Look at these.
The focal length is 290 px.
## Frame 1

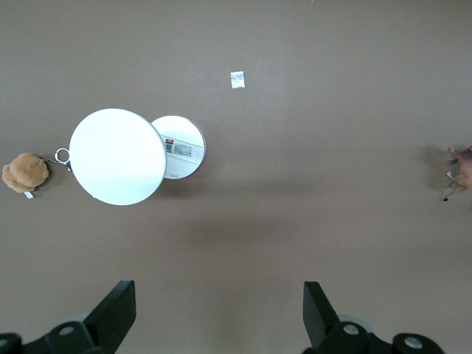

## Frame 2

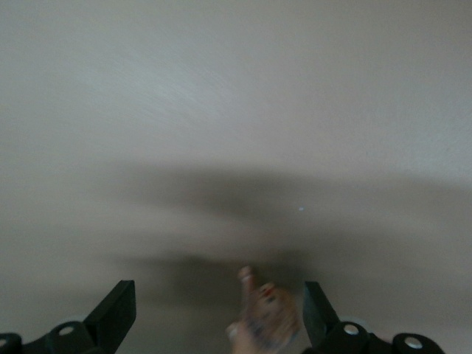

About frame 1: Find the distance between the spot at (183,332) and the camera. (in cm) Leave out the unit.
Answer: 63.6
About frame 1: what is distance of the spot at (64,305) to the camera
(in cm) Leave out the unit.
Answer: 61.8
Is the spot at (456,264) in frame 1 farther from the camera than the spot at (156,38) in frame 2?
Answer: yes
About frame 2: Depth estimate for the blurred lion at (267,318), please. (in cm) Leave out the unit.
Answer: 17.9
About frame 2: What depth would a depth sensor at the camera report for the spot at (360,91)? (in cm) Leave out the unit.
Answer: 22.6
